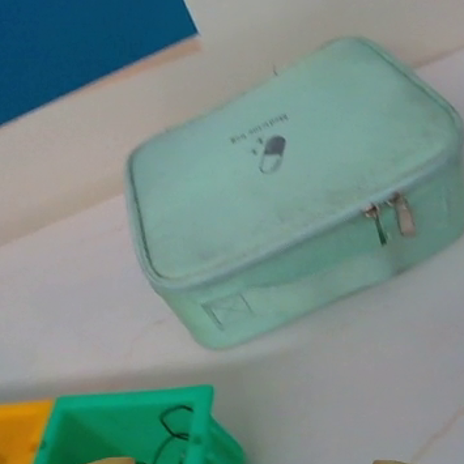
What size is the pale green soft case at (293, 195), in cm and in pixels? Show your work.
True size ≈ 24.7 cm
Edge pixels: (146, 275), (453, 109)
Size in pixels = √((453 - 146)² + (275 - 109)²) = 349 px
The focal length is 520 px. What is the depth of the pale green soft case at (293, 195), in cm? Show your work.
Depth = focal length × true size / size in pixels = 520 × 24.7 / 349 = 36.8 cm
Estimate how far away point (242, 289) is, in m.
0.370
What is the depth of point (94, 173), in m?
0.630
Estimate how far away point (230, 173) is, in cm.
42.0
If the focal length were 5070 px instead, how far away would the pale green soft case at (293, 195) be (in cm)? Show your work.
Depth = focal length × true size / size in pixels = 5070 × 24.7 / 349 = 358.8 cm
